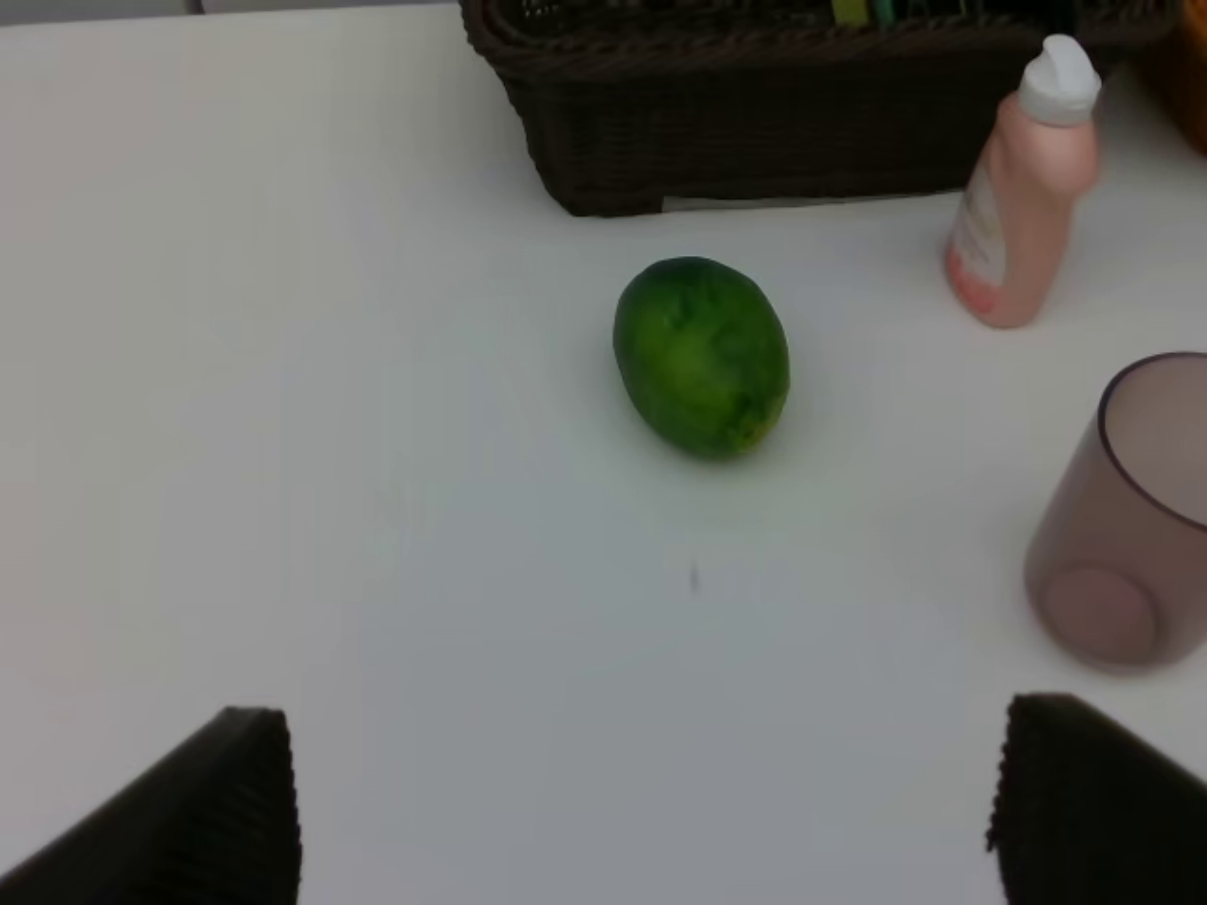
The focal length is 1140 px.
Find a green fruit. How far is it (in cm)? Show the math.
Location: (702, 355)
Endpoints: (670, 259), (736, 456)
Size in the image = sqrt((736 - 670)**2 + (456 - 259)**2) = 208 px
Real size ~ 8.2 cm
Depth = focal length * real size / size in the image = 1140 * 8.2 / 208 = 44.9 cm
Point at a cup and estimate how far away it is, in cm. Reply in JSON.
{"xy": [1128, 521], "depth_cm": 33.6}
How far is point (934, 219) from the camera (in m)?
0.535
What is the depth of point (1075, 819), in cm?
10.4
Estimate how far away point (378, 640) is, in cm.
40.4
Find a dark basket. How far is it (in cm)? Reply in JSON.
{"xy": [755, 134], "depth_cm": 49.5}
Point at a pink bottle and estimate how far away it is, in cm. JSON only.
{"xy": [1019, 191], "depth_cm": 44.0}
